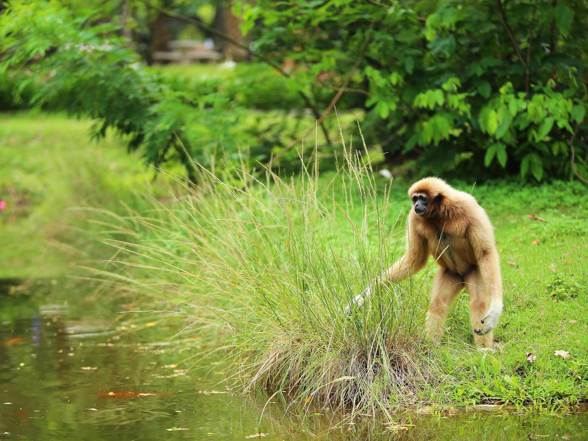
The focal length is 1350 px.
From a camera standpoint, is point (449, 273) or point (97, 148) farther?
point (97, 148)

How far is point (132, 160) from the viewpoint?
39.1 meters

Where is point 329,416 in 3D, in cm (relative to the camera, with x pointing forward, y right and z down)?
(1021, 27, 148)

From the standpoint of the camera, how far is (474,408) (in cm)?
982

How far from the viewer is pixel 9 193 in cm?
3703

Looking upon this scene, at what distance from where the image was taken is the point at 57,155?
27.2m

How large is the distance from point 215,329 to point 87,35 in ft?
24.3

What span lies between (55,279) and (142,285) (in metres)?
10.5

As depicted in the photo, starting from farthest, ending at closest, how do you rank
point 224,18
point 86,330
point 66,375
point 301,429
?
point 224,18
point 86,330
point 66,375
point 301,429

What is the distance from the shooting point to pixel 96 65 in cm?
2045

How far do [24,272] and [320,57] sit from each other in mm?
6225

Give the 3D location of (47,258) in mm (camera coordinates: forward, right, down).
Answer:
(25042, -4575, 704)

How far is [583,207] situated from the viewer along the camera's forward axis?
1681 centimetres

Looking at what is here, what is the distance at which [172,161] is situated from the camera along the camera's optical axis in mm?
21875

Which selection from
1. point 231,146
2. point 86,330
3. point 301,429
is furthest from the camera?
point 231,146

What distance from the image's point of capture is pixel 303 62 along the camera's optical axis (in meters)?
23.6

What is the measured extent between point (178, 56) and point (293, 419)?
182 feet

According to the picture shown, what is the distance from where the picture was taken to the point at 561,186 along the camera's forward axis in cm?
1836

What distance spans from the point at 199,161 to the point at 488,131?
4470 mm

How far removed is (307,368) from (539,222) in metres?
6.16

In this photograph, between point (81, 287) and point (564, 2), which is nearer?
point (564, 2)

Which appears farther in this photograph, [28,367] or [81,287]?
[81,287]

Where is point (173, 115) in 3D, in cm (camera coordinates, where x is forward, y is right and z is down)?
(1969, -175, -152)
